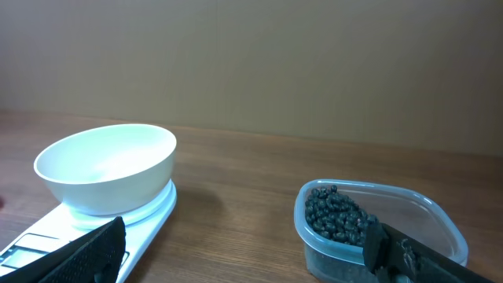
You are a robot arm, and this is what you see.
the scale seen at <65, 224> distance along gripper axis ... 17 centimeters
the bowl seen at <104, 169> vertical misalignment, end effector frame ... 13 centimeters down
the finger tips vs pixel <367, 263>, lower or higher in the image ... higher
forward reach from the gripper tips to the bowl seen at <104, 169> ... 26 centimeters
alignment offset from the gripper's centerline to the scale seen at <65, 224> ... 23 centimeters to the left, 16 centimeters down
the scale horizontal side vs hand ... left
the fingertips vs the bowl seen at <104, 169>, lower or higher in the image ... lower
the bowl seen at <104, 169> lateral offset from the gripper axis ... 22 centimeters to the left
